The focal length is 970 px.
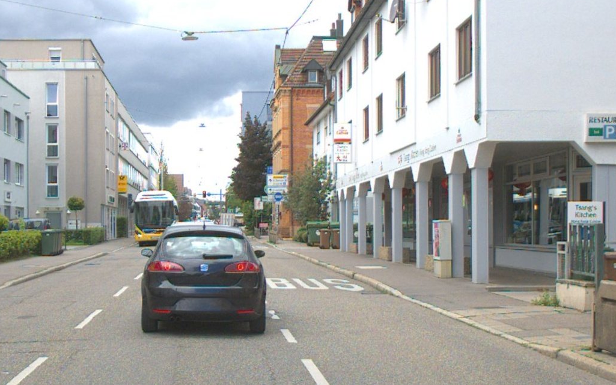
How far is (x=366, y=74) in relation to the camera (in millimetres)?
40058

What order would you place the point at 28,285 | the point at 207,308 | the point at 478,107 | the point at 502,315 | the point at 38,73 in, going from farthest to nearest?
the point at 38,73 > the point at 28,285 > the point at 478,107 > the point at 502,315 > the point at 207,308

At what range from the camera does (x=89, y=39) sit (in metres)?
70.5

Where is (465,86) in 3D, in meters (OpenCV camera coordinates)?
(3.79, -2.45, 23.95)

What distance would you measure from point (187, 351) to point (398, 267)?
1829 centimetres

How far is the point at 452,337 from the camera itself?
13.4 meters

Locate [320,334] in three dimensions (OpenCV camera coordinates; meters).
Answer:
(0.17, 1.85, 13.21)

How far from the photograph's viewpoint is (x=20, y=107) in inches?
2380

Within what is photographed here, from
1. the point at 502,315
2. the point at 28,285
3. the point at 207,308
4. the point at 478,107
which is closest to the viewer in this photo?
the point at 207,308

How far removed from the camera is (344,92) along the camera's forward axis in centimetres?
4706

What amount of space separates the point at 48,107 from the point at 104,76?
4.85 meters

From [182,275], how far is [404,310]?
5.80m

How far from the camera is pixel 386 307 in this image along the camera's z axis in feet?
58.1

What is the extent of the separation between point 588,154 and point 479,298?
5.23 meters

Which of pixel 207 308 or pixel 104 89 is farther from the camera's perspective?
pixel 104 89

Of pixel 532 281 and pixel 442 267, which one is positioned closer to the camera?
pixel 532 281

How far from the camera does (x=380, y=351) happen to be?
11569 millimetres

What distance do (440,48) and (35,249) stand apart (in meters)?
21.6

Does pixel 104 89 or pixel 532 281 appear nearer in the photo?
pixel 532 281

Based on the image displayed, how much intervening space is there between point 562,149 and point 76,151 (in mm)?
49098

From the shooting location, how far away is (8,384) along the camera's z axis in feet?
29.5

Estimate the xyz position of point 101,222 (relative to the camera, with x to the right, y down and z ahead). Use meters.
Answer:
(-14.82, 2.03, 68.59)

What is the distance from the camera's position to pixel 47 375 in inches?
376
